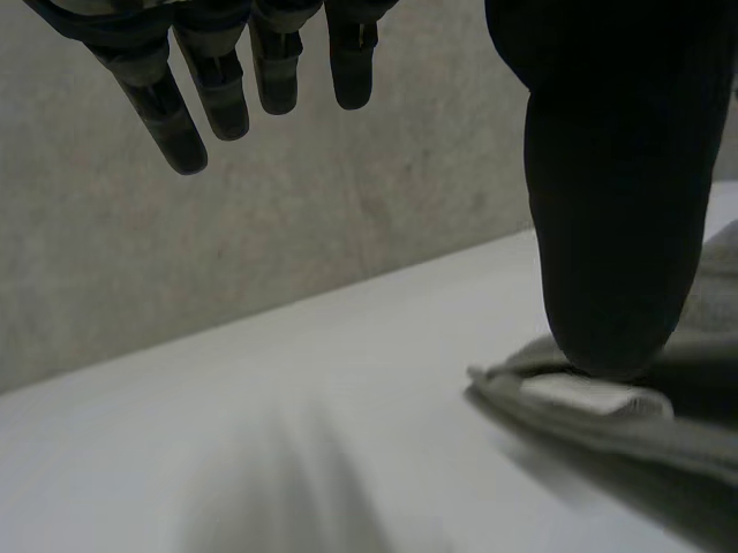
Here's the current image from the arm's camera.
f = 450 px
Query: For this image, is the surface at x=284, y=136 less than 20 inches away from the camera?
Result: No.
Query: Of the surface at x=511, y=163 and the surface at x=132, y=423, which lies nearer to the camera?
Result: The surface at x=132, y=423.
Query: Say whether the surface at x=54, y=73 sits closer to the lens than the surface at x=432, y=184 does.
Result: Yes.
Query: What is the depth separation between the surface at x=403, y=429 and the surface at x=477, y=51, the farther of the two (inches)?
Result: About 16.3 inches.
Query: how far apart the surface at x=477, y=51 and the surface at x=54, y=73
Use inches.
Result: About 23.2 inches.
